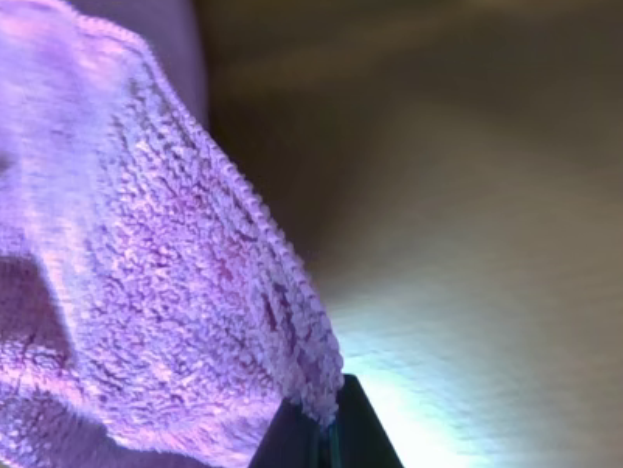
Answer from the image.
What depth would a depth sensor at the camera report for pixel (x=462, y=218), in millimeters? 170
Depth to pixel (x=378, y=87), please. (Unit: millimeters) 173
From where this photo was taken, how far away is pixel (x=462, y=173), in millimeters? 168
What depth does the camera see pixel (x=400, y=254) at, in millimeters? 178
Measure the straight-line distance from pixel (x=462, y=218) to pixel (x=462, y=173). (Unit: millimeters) 15
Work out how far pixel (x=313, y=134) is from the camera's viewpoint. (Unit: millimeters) 182
